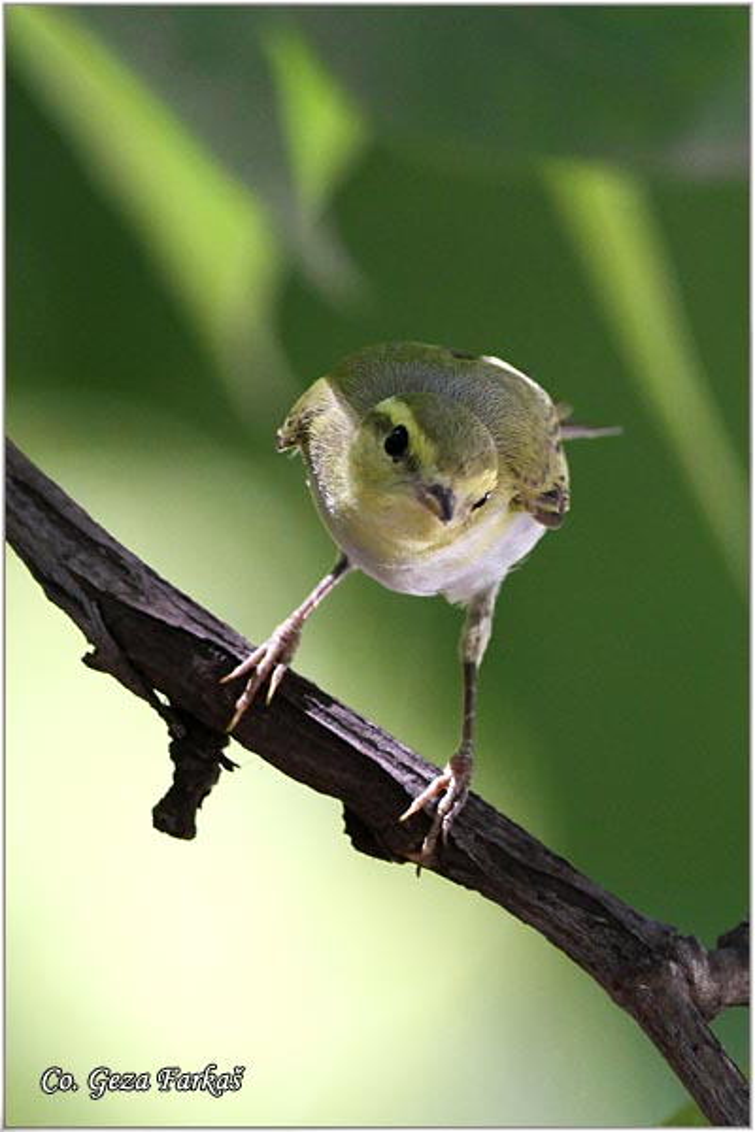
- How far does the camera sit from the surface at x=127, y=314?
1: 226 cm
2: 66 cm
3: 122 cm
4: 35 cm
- 4
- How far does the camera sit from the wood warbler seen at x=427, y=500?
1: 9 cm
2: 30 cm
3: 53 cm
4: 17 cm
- 2
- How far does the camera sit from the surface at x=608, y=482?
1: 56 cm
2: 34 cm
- 2
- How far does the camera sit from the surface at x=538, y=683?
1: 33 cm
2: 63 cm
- 1
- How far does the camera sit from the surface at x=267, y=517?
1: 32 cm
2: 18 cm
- 1
